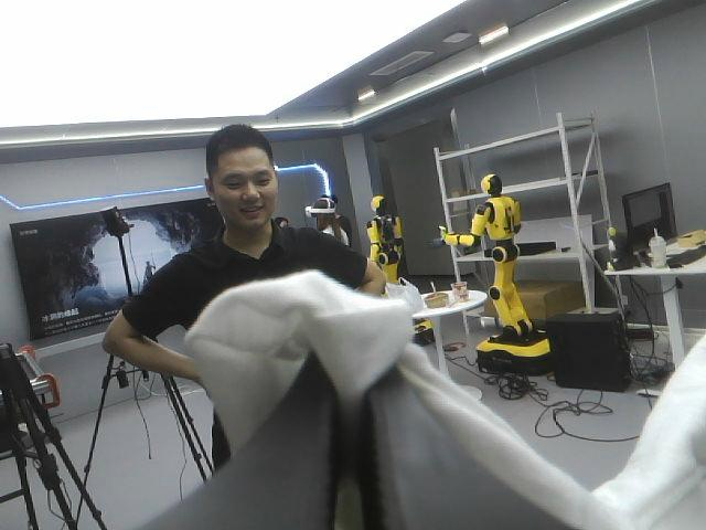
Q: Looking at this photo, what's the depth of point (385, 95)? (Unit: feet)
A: 17.0
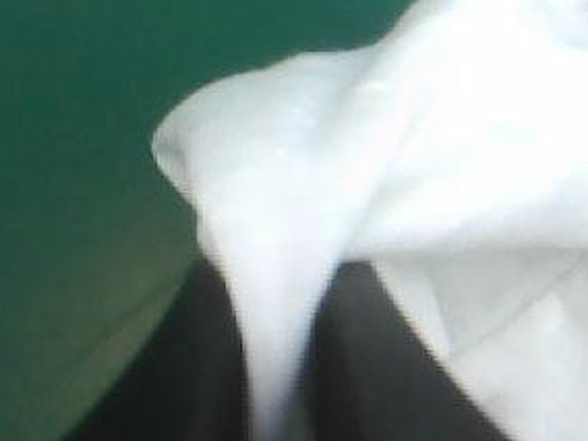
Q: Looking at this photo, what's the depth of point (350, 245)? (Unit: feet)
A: 0.4
